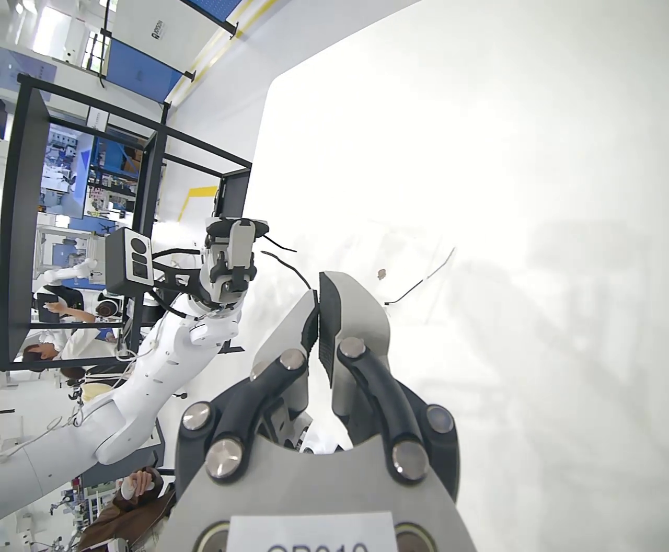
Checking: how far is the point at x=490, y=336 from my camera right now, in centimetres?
approx. 23.3 centimetres
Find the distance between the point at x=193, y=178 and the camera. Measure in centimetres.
approx. 245.2 centimetres
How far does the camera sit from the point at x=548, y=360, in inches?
approx. 7.9 inches
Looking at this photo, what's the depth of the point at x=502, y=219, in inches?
approx. 9.2 inches
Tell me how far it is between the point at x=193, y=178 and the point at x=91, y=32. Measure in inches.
approx. 109.3 inches
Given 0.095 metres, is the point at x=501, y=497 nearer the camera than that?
no
